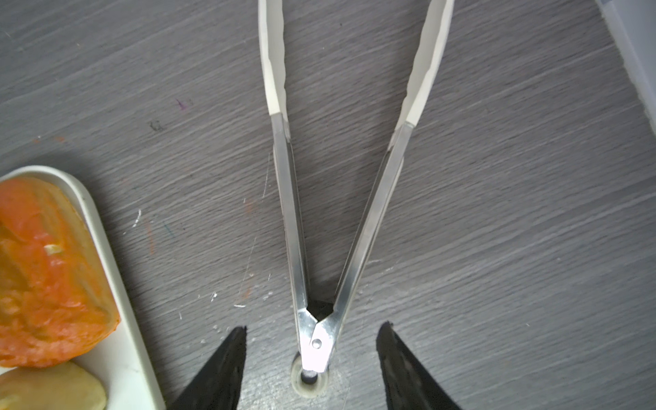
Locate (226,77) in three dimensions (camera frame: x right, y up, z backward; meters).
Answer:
(-0.059, 0.083, -0.157)

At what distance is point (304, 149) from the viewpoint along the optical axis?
0.500 ft

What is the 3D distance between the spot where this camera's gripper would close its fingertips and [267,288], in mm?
63

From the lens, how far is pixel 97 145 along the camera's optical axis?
0.160 m

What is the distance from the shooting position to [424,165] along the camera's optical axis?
0.486 feet

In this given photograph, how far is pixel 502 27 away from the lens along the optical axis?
0.149 m

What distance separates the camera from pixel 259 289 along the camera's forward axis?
0.493ft

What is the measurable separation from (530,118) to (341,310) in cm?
16.4

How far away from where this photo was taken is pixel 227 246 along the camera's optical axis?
0.152 meters

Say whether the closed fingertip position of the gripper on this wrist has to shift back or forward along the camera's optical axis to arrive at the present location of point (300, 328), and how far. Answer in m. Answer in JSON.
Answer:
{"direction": "forward", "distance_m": 0.036}

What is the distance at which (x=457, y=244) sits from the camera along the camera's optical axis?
14.5 centimetres

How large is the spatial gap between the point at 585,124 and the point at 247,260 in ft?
0.750

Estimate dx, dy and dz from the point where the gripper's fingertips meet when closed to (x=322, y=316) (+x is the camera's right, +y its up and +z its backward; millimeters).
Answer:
(6, -8, -38)

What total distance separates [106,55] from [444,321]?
28.4cm

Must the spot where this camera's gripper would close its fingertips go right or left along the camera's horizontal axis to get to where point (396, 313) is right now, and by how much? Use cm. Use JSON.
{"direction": "right", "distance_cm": 5.4}

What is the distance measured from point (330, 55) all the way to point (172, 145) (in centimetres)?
12.2

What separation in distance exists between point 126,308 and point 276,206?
0.358ft

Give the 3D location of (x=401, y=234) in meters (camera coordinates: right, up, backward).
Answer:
(0.056, -0.017, -0.147)

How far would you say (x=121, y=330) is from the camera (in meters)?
0.151

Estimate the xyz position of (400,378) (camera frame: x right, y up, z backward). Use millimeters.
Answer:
(31, -57, -81)

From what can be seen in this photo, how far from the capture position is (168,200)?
15.6 centimetres

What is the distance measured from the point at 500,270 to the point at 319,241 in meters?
0.114
